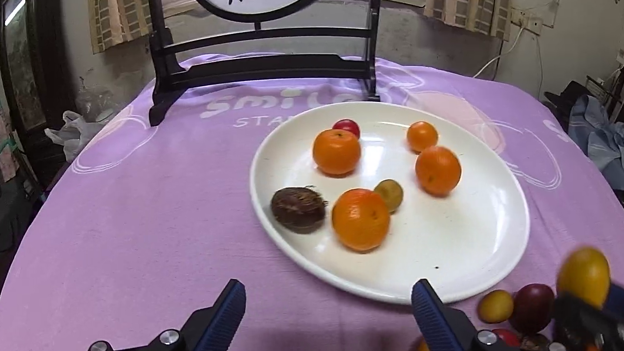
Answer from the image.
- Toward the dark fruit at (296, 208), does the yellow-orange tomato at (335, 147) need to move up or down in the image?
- down
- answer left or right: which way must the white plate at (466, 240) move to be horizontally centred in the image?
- left
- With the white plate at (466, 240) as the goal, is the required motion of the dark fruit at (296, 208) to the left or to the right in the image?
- right
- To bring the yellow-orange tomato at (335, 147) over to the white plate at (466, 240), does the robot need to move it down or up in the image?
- down
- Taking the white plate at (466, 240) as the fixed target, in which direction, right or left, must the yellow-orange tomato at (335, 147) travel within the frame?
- right
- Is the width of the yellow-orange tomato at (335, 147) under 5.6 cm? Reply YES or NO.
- YES
